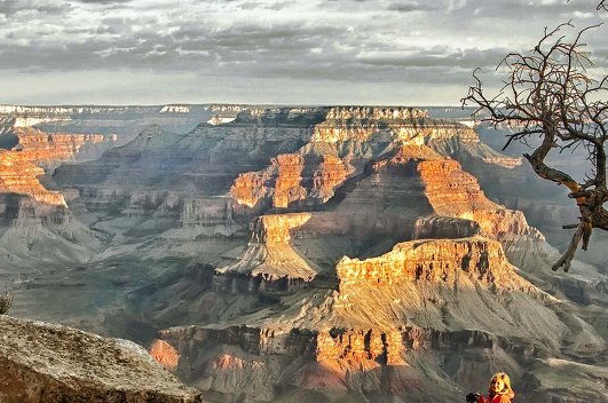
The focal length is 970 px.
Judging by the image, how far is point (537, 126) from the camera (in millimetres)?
6503

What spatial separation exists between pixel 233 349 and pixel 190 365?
338cm

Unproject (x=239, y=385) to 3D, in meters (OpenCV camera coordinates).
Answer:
(-4.65, 13.44, 70.55)

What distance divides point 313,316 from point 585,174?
7040cm

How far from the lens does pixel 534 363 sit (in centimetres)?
6943

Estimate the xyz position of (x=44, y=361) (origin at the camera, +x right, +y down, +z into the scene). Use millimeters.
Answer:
(-2074, 1286, 7867)

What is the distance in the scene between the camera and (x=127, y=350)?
8.58 meters

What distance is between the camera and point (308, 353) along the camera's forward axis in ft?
238

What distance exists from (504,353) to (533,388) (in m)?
11.2

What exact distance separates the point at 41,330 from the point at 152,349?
2653 inches

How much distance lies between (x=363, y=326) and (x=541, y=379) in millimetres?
16228

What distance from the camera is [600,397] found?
58.3 m

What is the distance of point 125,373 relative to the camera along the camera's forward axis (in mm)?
8069

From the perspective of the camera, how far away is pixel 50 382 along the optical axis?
7.65 metres

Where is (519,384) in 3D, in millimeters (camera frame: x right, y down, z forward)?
(14913, 12643, 65680)

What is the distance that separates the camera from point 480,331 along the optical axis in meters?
76.1

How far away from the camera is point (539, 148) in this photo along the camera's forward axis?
245 inches
